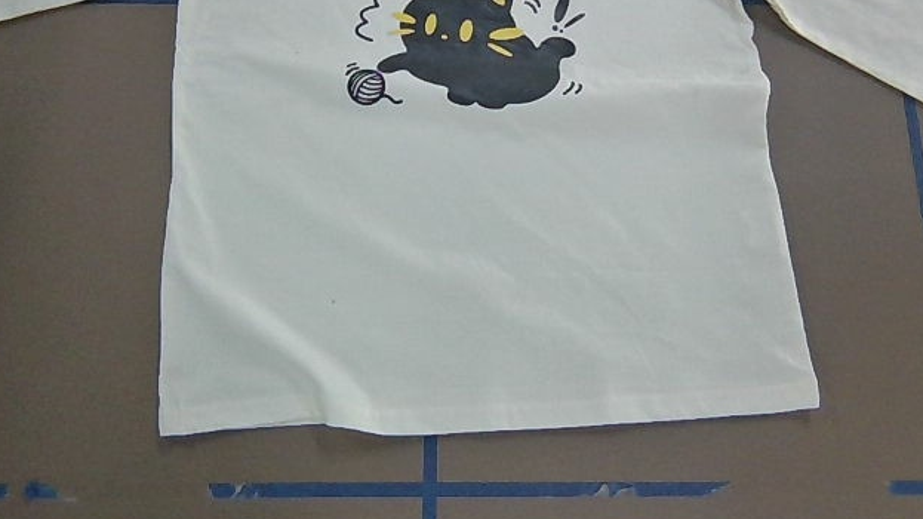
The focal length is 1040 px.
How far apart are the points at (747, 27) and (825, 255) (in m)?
0.204
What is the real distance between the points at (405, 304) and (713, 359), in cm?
23.9
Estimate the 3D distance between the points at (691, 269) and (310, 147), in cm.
32.1
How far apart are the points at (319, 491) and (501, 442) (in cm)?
13.8
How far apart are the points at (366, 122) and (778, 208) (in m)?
0.339
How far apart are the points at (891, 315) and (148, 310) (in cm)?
57.4
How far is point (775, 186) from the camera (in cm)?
83.7
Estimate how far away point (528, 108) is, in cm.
84.8
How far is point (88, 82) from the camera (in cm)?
86.7
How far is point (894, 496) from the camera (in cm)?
75.9
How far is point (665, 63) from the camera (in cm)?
87.9
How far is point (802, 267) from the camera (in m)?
0.817
